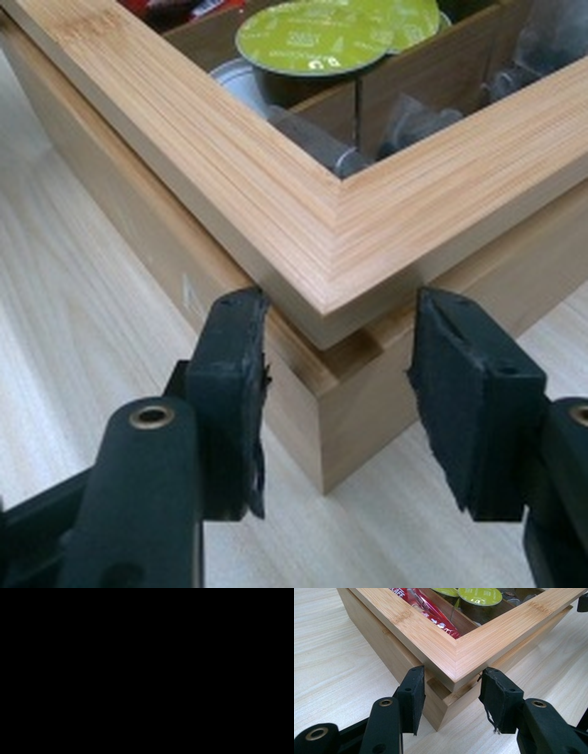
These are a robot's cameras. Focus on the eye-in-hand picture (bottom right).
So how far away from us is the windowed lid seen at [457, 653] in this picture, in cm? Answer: about 8.8 centimetres
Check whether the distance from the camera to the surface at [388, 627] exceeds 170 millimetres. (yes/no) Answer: no
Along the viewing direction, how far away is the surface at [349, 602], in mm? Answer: about 186 millimetres
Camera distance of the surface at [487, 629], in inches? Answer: about 4.0 inches
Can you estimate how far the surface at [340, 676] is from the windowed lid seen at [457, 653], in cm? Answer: about 16.5 centimetres
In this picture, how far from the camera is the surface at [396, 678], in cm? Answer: about 18.7 centimetres
